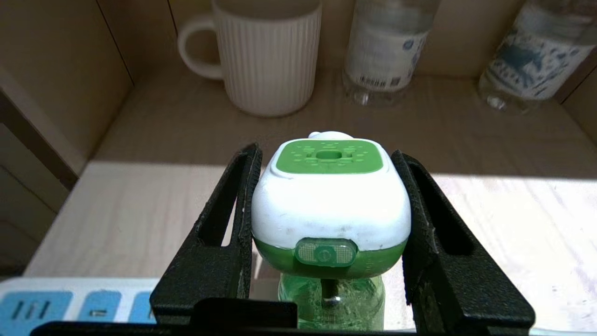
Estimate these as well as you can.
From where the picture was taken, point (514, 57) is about 11.3 in away.
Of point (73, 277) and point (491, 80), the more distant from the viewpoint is point (491, 80).
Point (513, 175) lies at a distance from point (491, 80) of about 4.5 in.
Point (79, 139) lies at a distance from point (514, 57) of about 15.8 in.
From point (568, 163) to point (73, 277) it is 16.4 in.
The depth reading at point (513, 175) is 10.5 in.
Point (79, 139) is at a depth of 9.7 in.
